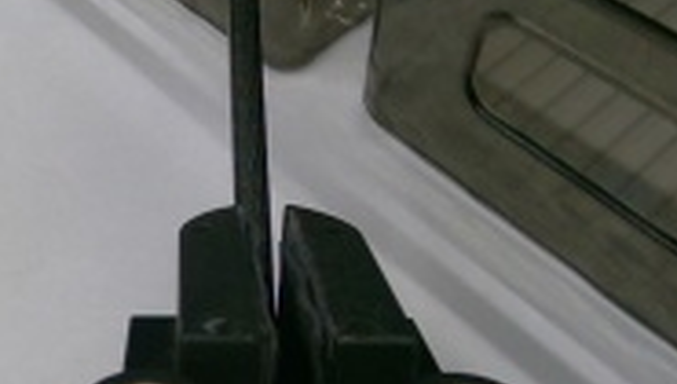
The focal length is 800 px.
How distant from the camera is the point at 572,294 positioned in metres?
0.214

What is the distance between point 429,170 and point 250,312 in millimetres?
163

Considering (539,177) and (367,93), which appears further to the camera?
(367,93)

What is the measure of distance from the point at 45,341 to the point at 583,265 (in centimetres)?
13.7

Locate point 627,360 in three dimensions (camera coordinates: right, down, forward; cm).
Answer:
(6.7, 4.0, 20.4)

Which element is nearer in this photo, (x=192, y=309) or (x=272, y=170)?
(x=192, y=309)

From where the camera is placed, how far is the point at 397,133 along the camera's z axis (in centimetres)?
23.4

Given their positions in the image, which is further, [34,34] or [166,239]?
[34,34]

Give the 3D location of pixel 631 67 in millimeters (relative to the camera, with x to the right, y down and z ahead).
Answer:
(54, -23, 163)

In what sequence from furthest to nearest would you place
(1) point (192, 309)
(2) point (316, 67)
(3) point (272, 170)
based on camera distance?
(2) point (316, 67) → (3) point (272, 170) → (1) point (192, 309)

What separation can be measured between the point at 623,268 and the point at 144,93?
143 millimetres

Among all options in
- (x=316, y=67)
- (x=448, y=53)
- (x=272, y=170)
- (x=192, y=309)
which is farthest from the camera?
(x=316, y=67)

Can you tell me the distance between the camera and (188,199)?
224 millimetres

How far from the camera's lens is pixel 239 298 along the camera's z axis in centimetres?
7.9

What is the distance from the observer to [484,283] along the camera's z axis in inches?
8.44

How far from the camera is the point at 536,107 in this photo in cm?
24.4

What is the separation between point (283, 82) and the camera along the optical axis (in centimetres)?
25.1

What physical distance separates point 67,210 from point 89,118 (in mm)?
35

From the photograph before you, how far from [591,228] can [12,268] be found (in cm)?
14.8

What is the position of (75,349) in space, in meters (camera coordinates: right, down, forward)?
(-0.068, 0.041, 0.196)

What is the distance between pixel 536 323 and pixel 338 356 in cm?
14.5

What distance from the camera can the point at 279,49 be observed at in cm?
24.8

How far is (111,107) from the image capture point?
0.243 m
